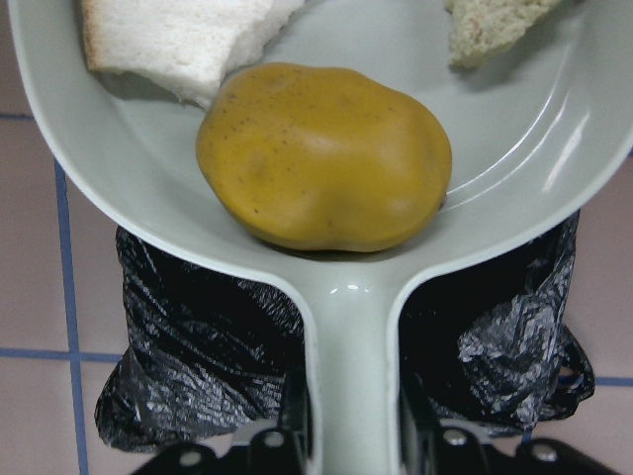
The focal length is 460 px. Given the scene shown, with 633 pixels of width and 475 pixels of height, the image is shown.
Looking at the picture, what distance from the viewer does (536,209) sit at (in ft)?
0.509

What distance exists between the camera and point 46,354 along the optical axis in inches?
18.56

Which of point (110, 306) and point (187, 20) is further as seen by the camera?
point (110, 306)

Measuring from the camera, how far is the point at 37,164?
427mm

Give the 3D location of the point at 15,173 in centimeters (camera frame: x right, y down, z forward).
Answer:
(-28.4, -6.0, 42.9)

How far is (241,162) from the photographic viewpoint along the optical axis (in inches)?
6.35

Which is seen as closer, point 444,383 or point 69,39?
point 69,39

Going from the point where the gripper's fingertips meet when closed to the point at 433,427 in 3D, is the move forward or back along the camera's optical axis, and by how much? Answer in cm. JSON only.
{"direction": "back", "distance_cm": 3.9}

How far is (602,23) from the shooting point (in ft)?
0.538

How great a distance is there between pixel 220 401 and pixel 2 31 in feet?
1.199

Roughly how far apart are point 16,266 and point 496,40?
18.43 inches

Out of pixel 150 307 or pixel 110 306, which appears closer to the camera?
pixel 150 307

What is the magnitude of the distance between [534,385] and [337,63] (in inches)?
11.72

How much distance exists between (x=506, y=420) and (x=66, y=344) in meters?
0.422

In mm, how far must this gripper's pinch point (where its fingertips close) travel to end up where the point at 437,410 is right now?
242

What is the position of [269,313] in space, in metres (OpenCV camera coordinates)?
(-0.038, 0.059, 0.357)

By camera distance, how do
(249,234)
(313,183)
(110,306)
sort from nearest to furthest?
(313,183) → (249,234) → (110,306)

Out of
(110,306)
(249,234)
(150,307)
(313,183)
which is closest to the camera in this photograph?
(313,183)

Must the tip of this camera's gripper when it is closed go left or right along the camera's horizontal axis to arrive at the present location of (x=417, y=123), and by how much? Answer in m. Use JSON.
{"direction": "right", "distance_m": 0.023}

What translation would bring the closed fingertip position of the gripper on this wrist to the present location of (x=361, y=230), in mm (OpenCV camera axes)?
(3, -60, 1)

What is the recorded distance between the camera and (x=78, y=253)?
0.449m

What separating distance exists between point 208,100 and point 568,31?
5.83 inches

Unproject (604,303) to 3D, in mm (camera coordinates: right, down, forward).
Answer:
(281, 65, 451)

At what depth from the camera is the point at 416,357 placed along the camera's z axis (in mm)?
371

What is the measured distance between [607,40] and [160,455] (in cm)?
19.2

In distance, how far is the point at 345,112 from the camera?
158 millimetres

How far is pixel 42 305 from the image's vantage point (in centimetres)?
46.0
